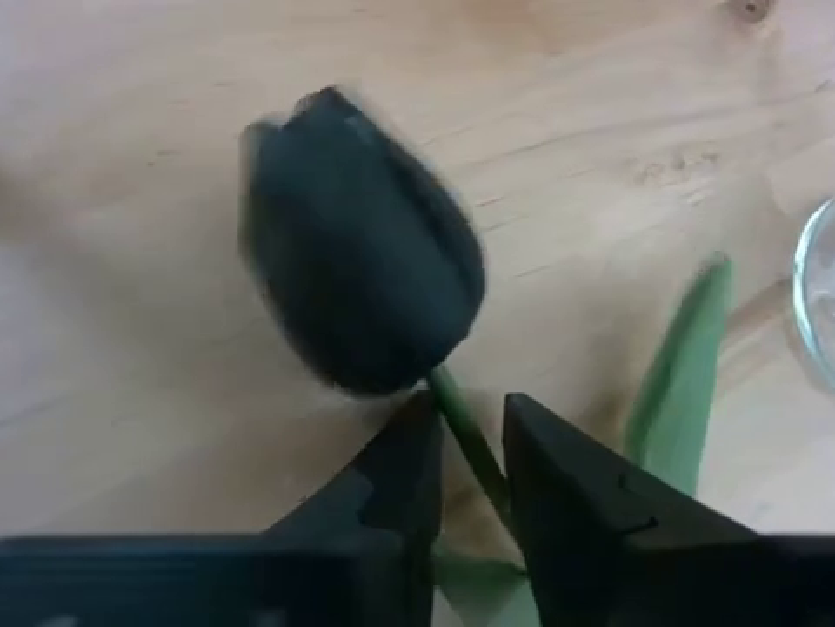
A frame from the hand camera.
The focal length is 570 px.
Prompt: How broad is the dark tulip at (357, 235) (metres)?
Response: For the dark tulip at (357, 235), the width is 0.031m.

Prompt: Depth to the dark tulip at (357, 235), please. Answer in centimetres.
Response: Looking through the camera, the dark tulip at (357, 235) is about 7.7cm away.

